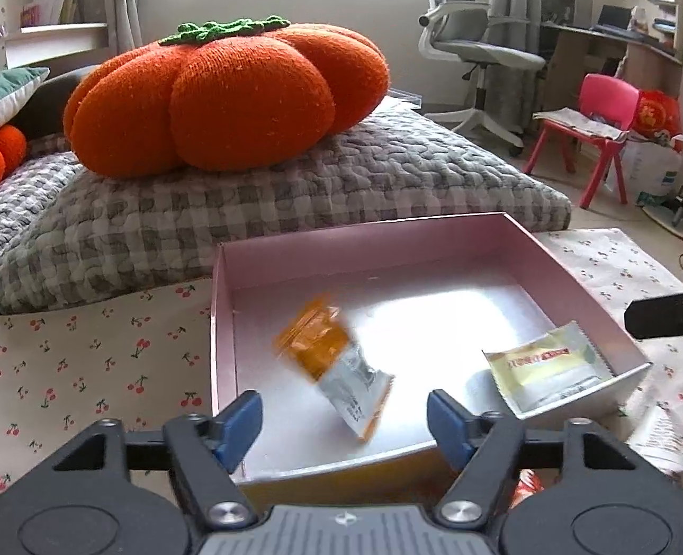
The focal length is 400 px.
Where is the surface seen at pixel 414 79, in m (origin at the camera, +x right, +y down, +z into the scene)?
(0.421, -1.171, 2.083)

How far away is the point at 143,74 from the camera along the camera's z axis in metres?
0.281

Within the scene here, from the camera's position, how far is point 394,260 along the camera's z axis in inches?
13.37

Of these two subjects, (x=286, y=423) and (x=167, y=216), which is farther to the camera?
(x=167, y=216)

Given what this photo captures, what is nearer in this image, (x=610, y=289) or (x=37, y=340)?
(x=37, y=340)

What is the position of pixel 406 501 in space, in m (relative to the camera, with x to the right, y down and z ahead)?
(0.033, 0.113, 0.175)

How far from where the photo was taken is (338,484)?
6.05 inches

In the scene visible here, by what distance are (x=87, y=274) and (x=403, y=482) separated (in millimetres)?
299

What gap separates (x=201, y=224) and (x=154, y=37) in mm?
1922

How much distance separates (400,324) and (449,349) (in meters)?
0.041

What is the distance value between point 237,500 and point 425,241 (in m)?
0.300

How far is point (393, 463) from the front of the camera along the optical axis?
0.498 feet

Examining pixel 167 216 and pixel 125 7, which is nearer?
pixel 167 216

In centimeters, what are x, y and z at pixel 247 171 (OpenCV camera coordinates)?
(-8.6, -9.8, 34.8)

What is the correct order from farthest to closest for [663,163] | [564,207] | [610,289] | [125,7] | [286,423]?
1. [125,7]
2. [663,163]
3. [564,207]
4. [610,289]
5. [286,423]

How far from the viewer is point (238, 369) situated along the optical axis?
0.249m

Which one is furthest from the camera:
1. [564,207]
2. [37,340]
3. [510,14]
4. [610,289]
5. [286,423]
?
[510,14]

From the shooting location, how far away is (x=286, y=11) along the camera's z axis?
5.612 feet

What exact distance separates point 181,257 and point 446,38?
175.0 centimetres

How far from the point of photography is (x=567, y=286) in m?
0.264

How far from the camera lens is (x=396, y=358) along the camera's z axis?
259mm

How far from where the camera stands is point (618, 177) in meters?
1.250

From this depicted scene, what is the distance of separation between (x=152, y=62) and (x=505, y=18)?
208.0 cm
